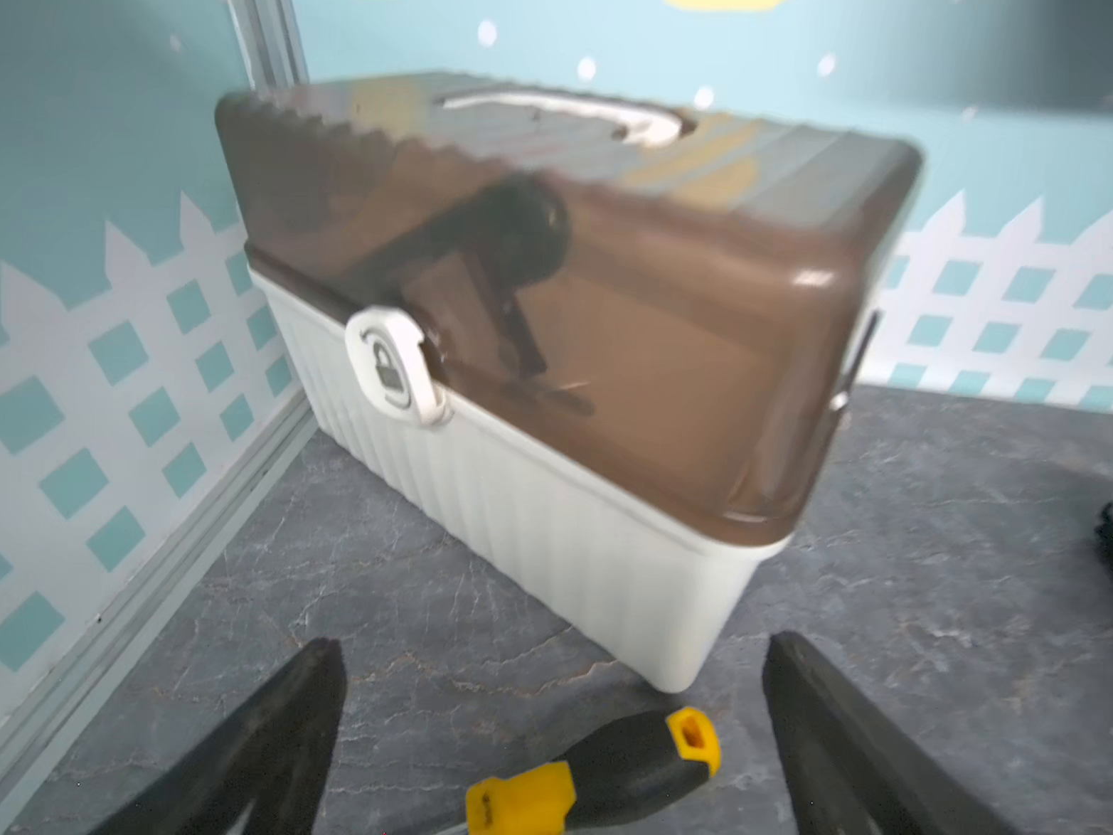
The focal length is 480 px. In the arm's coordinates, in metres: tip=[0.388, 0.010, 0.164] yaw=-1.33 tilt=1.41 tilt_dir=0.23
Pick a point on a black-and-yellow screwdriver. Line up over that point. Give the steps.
Black-and-yellow screwdriver: at (594, 780)
Where the gripper would land: below the image
Gap right in the image ≈ 0.019 m
Gap up in the image ≈ 0.022 m
Image right, in the arm's axes = (cos(yaw), sin(yaw)) = (cos(-1.33), sin(-1.33)) = (0.238, -0.971)
Image up, in the arm's axes = (-sin(yaw), cos(yaw)) = (0.971, 0.238)
Move = gap right * image right + gap up * image up = 0.019 * (0.238, -0.971) + 0.022 * (0.971, 0.238) = (0.026, -0.013) m
New position = tip + move = (0.388, 0.010) + (0.026, -0.013) = (0.414, -0.003) m
Distance to move = sqrt(0.026^2 + (-0.013)^2) = 0.029 m
Lined up already (within 0.02 m)? 0.029 >= 0.02, so no
